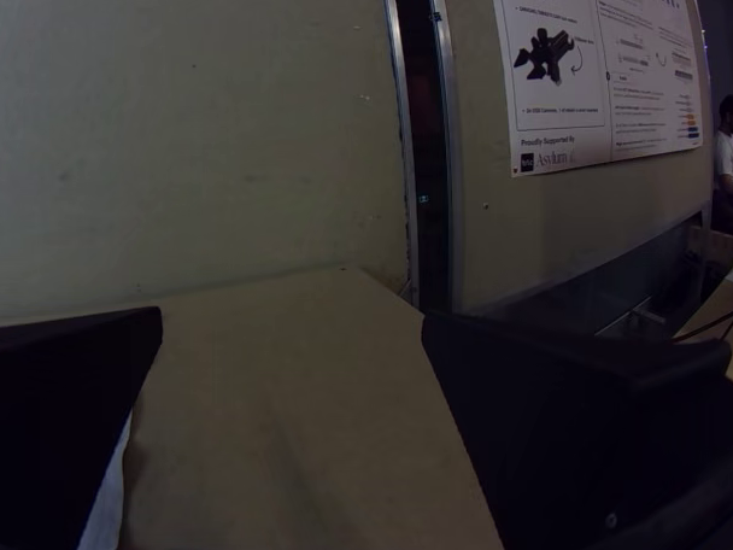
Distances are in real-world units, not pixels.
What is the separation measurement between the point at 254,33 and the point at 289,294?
353 mm

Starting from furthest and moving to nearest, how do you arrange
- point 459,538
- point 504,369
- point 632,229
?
point 632,229 > point 459,538 > point 504,369

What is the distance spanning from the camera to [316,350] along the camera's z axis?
1.269ft

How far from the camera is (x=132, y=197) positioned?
470 mm

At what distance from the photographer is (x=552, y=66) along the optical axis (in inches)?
26.59

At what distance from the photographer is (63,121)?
0.401 m

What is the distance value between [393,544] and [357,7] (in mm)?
626

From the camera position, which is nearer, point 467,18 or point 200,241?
point 200,241

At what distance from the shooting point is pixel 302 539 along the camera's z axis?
0.193 meters

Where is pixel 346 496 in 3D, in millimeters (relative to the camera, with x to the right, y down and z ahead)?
(-6, 134, 225)

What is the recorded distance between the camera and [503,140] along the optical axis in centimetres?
67.2

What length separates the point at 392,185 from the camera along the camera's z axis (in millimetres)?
620

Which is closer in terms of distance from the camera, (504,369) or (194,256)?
(504,369)

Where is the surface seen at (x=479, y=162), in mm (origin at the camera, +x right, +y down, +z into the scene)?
(194, -182, 662)

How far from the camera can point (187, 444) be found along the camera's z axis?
26.0 cm

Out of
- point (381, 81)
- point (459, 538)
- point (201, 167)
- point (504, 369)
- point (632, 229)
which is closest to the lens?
point (504, 369)

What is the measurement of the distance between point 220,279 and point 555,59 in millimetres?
727

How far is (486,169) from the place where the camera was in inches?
26.48

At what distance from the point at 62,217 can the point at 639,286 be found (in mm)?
2164

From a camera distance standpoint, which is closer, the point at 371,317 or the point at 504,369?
the point at 504,369

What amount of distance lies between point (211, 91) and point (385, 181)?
0.284 meters

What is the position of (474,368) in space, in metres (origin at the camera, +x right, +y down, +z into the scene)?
(0.024, 0.021, 0.089)

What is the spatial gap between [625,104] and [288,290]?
899mm
